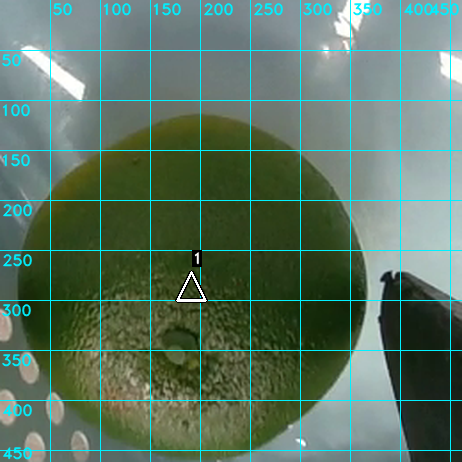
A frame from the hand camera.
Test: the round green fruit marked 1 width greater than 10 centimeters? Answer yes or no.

No.

